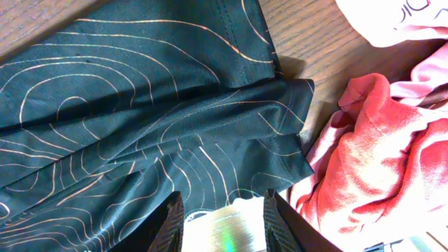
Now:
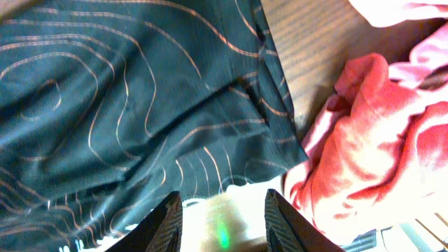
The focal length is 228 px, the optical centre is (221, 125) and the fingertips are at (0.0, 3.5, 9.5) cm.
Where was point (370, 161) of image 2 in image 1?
[374, 176]
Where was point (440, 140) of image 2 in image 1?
[443, 156]
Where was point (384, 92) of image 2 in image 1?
[386, 110]
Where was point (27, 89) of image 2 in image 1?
[51, 105]
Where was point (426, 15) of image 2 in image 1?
[426, 36]
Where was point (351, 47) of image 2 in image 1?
[354, 66]
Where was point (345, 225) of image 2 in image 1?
[351, 239]
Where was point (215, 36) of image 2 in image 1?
[227, 47]
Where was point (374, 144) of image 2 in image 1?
[377, 160]
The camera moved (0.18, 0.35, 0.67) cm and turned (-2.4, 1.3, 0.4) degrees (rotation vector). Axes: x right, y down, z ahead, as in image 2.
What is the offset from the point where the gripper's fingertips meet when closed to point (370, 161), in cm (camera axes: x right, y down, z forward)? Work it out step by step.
Same point in image 1: (374, 176)
Lens distortion: small
With the camera's turn undone = (374, 176) rotated by (2.4, -1.3, -0.4) degrees = (366, 164)
Shift in x = 366 - 370 = -4 px, too small to triangulate
Estimated depth: about 14.9 cm
Right of the camera = (x - centre x) * depth / focal length = (370 - 221) * 14.9 / 228 = 9.7 cm
Down from the camera = (y - centre y) * depth / focal length = (161 - 125) * 14.9 / 228 = 2.4 cm
From the fingertips = (right, down, depth) - fingertips = (9.7, 2.4, 14.9) - (0.0, 3.5, 9.5) = (9.7, -1.1, 5.4) cm
Between the fingers? no
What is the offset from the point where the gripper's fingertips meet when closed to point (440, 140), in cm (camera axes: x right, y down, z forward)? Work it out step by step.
Same point in image 1: (443, 156)
Lens distortion: small
With the camera's turn undone = (443, 156) rotated by (2.4, -1.3, -0.4) degrees = (432, 144)
Shift in x = 432 - 440 = -8 px, too small to triangulate
Estimated depth: about 14.1 cm
Right of the camera: about 13.7 cm
Down from the camera: about 1.0 cm
From the fingertips = (right, down, depth) - fingertips = (13.7, 1.0, 14.1) - (0.0, 3.5, 9.5) = (13.7, -2.5, 4.6) cm
Between the fingers? no
